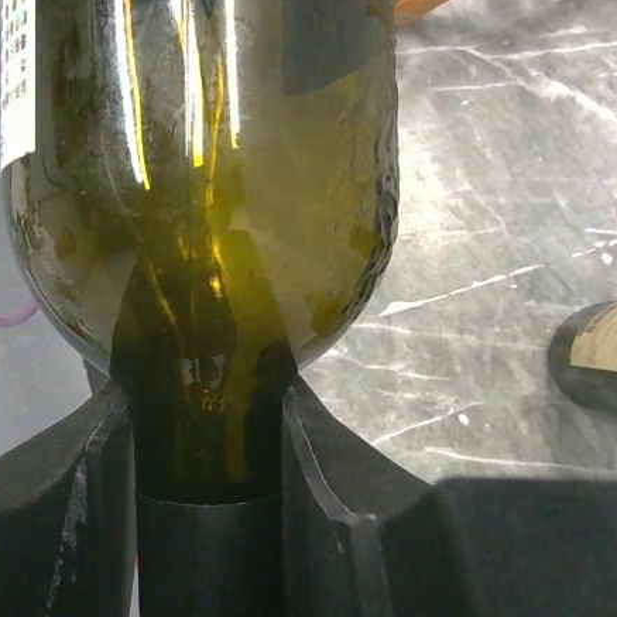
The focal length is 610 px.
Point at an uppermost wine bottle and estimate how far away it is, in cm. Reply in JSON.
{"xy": [199, 122], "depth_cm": 8.6}
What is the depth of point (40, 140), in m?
0.09
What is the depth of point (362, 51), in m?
0.10
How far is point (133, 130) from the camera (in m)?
0.09
